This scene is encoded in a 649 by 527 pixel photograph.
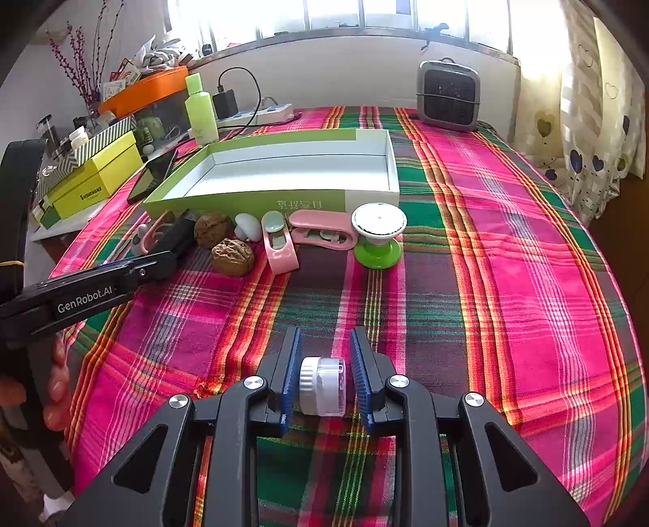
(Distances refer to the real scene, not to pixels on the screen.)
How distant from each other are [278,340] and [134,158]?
576 millimetres

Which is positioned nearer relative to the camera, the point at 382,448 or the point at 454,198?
the point at 382,448

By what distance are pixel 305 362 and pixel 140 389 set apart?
0.12 meters

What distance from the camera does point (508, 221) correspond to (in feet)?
0.60

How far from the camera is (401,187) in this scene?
22.6cm

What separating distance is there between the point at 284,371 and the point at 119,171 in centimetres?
56.5

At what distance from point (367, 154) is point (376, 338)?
23.1cm

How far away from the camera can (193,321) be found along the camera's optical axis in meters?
0.15

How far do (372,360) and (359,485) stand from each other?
6.2 centimetres

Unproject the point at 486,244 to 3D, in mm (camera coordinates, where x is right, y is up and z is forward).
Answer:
(130, 22, 167)

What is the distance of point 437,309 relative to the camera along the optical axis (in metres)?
0.14

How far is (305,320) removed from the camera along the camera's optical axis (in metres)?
0.14

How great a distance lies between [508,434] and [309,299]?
0.13 metres

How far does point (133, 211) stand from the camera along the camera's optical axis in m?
0.27

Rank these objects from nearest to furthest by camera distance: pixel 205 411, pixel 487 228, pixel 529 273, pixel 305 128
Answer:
pixel 205 411, pixel 529 273, pixel 487 228, pixel 305 128

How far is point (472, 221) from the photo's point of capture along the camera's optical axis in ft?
0.61

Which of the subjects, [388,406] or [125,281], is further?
[125,281]

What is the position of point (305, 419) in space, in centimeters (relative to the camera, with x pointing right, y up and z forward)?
(-0.8, -7.0, 10.5)

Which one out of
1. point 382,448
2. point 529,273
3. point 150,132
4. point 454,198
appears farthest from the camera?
point 150,132

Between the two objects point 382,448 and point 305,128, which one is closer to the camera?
point 382,448

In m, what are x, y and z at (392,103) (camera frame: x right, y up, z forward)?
(0.185, 0.448, 0.532)

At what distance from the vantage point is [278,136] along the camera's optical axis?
27.4 cm

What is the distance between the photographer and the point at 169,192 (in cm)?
23.6
